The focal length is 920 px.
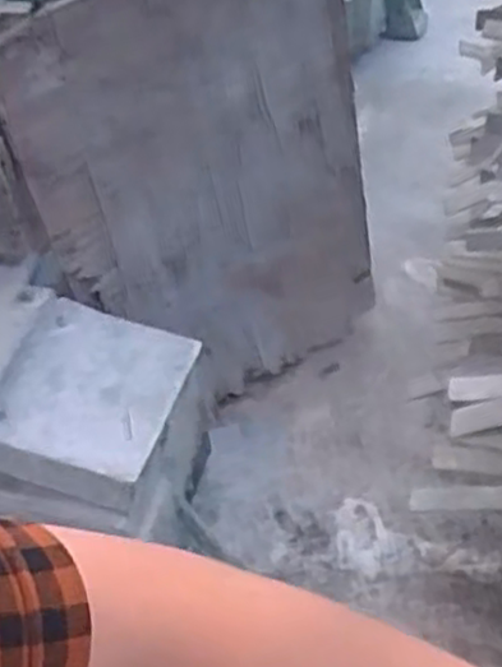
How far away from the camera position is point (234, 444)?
64.95 inches

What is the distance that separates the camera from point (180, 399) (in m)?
1.332

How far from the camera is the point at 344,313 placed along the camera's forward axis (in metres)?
1.780

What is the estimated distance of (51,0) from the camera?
48.66 inches

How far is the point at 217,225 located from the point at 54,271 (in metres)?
0.288

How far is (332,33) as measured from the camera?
1.491 meters

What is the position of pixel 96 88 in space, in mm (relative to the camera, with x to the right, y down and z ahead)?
(-210, -331, 1272)

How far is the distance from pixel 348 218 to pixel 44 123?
615 mm

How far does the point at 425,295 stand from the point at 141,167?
2.374 feet

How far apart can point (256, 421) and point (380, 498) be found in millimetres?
271

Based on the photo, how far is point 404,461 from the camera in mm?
1582

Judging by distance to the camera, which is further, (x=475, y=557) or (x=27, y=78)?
(x=475, y=557)

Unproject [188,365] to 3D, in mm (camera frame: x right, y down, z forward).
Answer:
(-91, 48, 1327)

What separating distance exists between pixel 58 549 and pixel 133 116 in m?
1.139

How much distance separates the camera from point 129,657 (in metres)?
0.272

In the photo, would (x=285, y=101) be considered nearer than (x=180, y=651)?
No

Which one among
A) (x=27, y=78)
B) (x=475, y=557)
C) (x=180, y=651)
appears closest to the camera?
(x=180, y=651)

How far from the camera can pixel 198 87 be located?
1384 millimetres

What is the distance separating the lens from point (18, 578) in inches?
9.80

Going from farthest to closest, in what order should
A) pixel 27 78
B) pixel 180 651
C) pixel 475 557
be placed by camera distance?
pixel 475 557 > pixel 27 78 > pixel 180 651

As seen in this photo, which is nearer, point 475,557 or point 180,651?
point 180,651

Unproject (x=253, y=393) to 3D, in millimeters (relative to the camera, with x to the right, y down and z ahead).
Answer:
(5, 115, 1724)

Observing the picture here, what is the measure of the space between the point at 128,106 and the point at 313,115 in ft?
1.130
